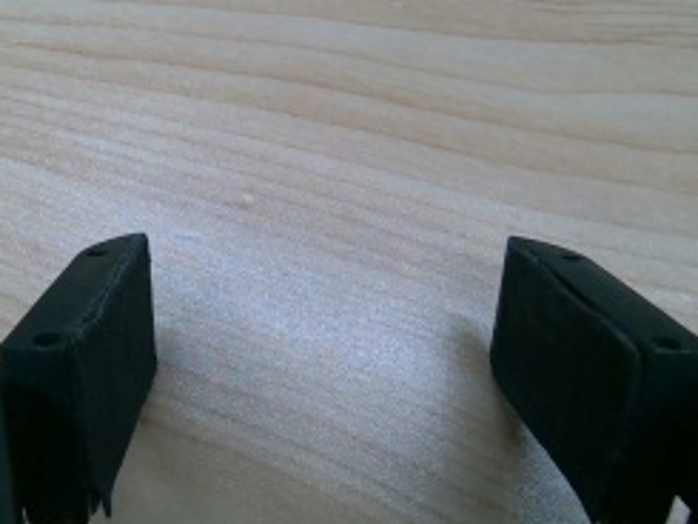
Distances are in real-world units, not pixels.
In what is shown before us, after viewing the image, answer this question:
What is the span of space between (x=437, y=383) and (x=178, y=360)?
4.4 centimetres

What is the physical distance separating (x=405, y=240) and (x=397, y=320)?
0.02 meters

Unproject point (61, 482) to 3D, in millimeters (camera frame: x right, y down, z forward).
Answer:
(-32, 25, 66)

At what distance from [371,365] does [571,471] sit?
0.04 metres

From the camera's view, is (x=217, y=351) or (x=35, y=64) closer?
(x=217, y=351)

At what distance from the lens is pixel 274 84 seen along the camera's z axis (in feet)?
0.45

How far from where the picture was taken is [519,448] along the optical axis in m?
0.10

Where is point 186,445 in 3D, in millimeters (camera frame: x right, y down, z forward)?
(-26, 29, 97)

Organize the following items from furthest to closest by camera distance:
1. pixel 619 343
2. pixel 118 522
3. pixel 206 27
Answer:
pixel 206 27 > pixel 118 522 > pixel 619 343

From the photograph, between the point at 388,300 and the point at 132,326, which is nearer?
the point at 132,326

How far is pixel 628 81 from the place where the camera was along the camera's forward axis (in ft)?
0.48

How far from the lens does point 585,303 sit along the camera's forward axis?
7.5cm

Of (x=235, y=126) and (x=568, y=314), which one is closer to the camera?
(x=568, y=314)

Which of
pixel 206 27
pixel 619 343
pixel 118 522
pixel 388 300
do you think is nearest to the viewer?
pixel 619 343

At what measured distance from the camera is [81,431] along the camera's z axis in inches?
2.52

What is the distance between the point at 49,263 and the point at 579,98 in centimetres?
11.7

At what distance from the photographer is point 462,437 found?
0.10m

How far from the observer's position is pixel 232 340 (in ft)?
0.35

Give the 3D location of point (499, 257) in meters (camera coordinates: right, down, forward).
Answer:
(0.028, -0.001, 0.121)

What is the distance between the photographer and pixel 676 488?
0.235ft

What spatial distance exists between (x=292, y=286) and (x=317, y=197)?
20mm

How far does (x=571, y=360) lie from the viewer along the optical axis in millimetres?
77
